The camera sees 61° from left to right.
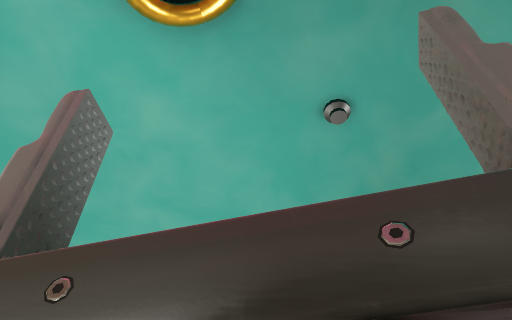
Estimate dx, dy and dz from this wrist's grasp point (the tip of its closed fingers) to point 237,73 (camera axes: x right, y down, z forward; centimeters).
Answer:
(-0.9, -2.0, 9.5)

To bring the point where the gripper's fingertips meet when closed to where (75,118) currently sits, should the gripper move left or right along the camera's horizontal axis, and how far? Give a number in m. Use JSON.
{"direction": "left", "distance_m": 0.056}

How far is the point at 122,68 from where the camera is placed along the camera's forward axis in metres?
0.24

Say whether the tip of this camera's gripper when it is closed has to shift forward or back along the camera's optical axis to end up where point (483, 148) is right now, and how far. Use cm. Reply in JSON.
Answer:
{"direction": "back", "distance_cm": 4.6}

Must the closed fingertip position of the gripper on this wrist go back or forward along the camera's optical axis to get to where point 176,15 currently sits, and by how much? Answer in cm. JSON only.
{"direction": "forward", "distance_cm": 6.0}

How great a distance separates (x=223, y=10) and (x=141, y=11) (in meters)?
0.04

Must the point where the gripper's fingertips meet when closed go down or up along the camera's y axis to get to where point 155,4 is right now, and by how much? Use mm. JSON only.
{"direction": "up", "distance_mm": 44}

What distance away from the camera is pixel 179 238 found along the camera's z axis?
0.225ft

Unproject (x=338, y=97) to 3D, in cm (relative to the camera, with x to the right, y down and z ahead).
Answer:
(4.8, -3.7, 25.6)

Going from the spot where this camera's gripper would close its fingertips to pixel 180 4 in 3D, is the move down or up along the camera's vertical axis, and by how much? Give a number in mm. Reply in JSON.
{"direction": "up", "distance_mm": 48}

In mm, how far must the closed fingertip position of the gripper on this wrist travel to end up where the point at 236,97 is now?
106

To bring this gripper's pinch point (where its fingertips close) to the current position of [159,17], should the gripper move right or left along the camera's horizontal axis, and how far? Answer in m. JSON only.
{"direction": "left", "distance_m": 0.044}

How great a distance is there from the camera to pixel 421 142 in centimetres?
27.9

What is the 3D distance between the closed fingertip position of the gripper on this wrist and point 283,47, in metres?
0.09

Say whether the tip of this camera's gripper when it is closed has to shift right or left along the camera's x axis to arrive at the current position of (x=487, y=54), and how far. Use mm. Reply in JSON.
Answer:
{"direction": "right", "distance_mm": 58}

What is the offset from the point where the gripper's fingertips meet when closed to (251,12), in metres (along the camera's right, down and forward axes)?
(-0.001, -0.047, 0.073)

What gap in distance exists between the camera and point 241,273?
61 mm

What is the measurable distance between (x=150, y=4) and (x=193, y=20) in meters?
0.02

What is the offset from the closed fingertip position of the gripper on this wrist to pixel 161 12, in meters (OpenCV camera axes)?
(-0.043, -0.041, 0.057)
